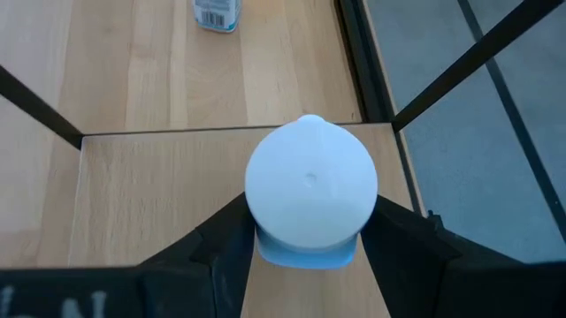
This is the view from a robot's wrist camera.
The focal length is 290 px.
Query: A curtain is raised over the photo from its bottom edge. Which of the white cap at x=311, y=175 or the white bottle at x=218, y=23 gets covered first?
Result: The white cap.
Query: Which side of the white cap at x=311, y=175, right or left, should a spoon go if it must sit between the white cap at x=311, y=175 and the white bottle at x=218, y=23 in the picture?
Result: Left.
Query: For someone opposite the camera, to bring the white cap at x=311, y=175 closer to the white bottle at x=218, y=23, should I say move it to your right or left?
Result: Right.
